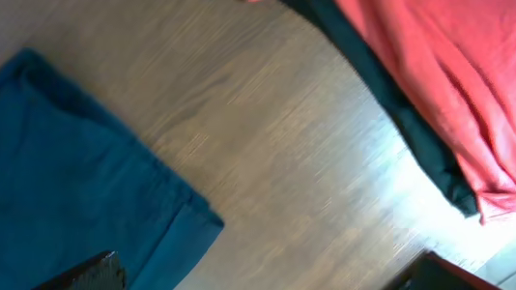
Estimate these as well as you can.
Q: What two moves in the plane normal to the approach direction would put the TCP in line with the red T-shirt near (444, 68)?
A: To aim the arm at the red T-shirt near (444, 68), jog it 18.0 cm right and 1.8 cm up.
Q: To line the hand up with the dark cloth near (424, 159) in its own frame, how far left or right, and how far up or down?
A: In the tool frame, pointing the fingers straight at the dark cloth near (424, 159) calls for a shift of 18.0 cm right and 8.5 cm down.
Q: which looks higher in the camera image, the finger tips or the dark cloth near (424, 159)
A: In the camera image, the dark cloth near (424, 159) appears higher than the finger tips.
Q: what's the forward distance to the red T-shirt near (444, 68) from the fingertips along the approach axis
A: Moving straight along its axis, the tool tip reaches the level of the red T-shirt near (444, 68) after 25.7 cm.
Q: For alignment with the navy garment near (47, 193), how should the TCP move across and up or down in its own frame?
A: To center the navy garment near (47, 193) on the tool axis, the gripper moves 25.0 cm left and 11.6 cm down.
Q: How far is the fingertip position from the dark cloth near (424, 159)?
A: The dark cloth near (424, 159) lies roughly 32.2 cm from the fingertips.
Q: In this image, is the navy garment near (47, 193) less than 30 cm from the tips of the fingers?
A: Nope
